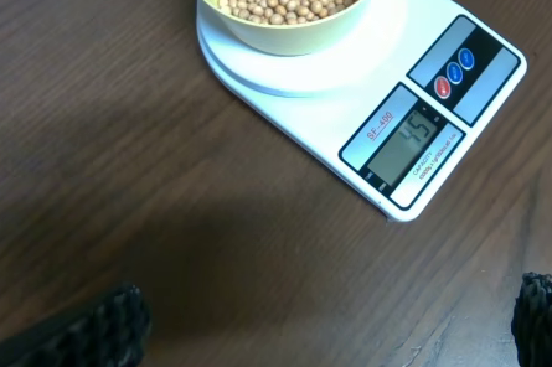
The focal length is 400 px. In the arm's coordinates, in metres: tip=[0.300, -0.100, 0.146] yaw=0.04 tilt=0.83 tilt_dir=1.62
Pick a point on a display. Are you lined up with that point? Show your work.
Display: at (414, 132)
Going straight down, the gripper lands at: (333, 316)
Offset right in the picture ≈ 0.051 m
Offset up in the picture ≈ 0.110 m
Picture right, in the arm's axes = (cos(yaw), sin(yaw)) = (cos(0.04), sin(0.04)) = (0.999, 0.040)
Picture up, in the arm's axes = (-sin(yaw), cos(yaw)) = (-0.040, 0.999)
Move = offset right × picture right + offset up × picture up = 0.051 × (0.999, 0.040) + 0.110 × (-0.040, 0.999) = (0.047, 0.112) m
New position = tip + move = (0.300, -0.100) + (0.047, 0.112) = (0.347, 0.012) m
Distance to move = √(0.047² + 0.112²) = 0.121 m
Lined up (within 0.02 m)? 0.121 ≥ 0.02, so no
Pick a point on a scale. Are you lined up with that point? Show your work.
Scale: at (387, 101)
Going straight down, the gripper lands at: (333, 316)
Offset right in the picture ≈ 0.034 m
Offset up in the picture ≈ 0.131 m
Picture right, in the arm's axes = (cos(yaw), sin(yaw)) = (cos(0.04), sin(0.04)) = (0.999, 0.040)
Picture up, in the arm's axes = (-sin(yaw), cos(yaw)) = (-0.040, 0.999)
Move = offset right × picture right + offset up × picture up = 0.034 × (0.999, 0.040) + 0.131 × (-0.040, 0.999) = (0.029, 0.132) m
New position = tip + move = (0.300, -0.100) + (0.029, 0.132) = (0.329, 0.032) m
Distance to move = √(0.029² + 0.132²) = 0.135 m
Lined up (within 0.02 m)? 0.135 ≥ 0.02, so no
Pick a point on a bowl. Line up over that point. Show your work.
Bowl: at (310, 42)
Going straight down, the gripper lands at: (333, 316)
Offset right in the picture ≈ -0.013 m
Offset up in the picture ≈ 0.146 m
Picture right, in the arm's axes = (cos(yaw), sin(yaw)) = (cos(0.04), sin(0.04)) = (0.999, 0.040)
Picture up, in the arm's axes = (-sin(yaw), cos(yaw)) = (-0.040, 0.999)
Move = offset right × picture right + offset up × picture up = -0.013 × (0.999, 0.040) + 0.146 × (-0.040, 0.999) = (-0.019, 0.145) m
New position = tip + move = (0.300, -0.100) + (-0.019, 0.145) = (0.281, 0.045) m
Distance to move = √((-0.019)² + 0.145²) = 0.146 m
Lined up to begin with (within 0.02 m)? 0.146 ≥ 0.02, so no
